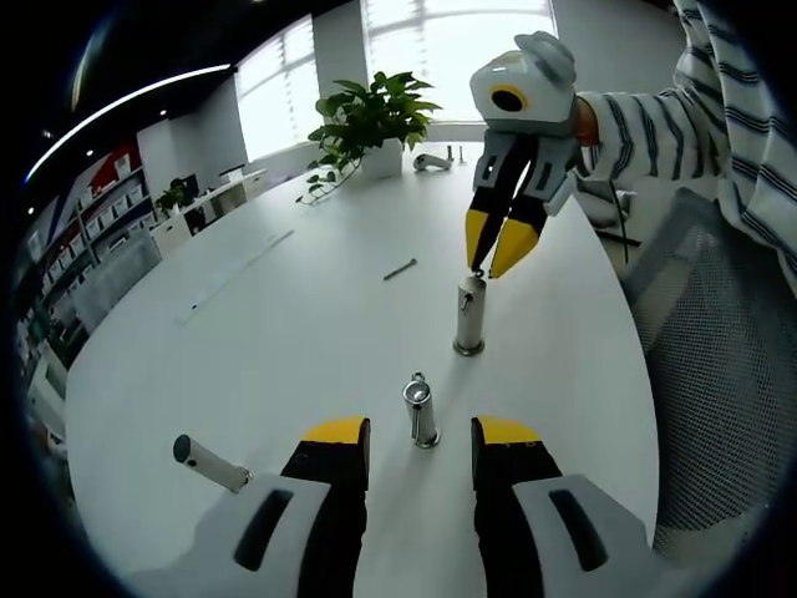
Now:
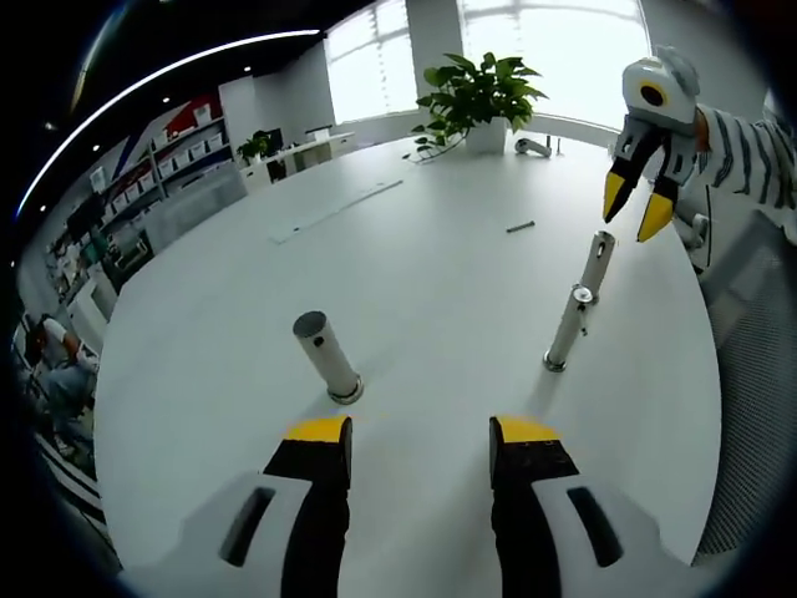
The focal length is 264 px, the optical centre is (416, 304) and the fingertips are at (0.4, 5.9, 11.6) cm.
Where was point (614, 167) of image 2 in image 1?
[475, 201]
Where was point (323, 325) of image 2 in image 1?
[189, 449]
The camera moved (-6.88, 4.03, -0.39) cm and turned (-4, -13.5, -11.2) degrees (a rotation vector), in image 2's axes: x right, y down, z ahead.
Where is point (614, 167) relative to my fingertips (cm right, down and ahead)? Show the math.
Match in image 1: (475, 201)
Lens distortion: too large to triangulate
Estimated depth ≈ 17.1 cm
Right of the camera ≈ 18.7 cm
Down from the camera ≈ -12.9 cm
Offset = (right, down, depth) − fingertips = (18.7, -12.9, 17.1) − (0.4, 5.9, 11.6) = (18.3, -18.8, 5.5) cm
If I closed now, would that point be between the fingertips? no
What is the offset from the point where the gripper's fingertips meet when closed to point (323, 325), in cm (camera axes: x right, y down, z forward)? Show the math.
Match in image 1: (189, 449)
Lens distortion: too large to triangulate
Estimated depth ≈ 12.6 cm
Right of the camera ≈ -4.7 cm
Down from the camera ≈ 1.1 cm
Offset = (right, down, depth) − fingertips = (-4.7, 1.1, 12.6) − (0.4, 5.9, 11.6) = (-5.1, -4.8, 1.0) cm
If I closed now, would that point be between the fingertips? no
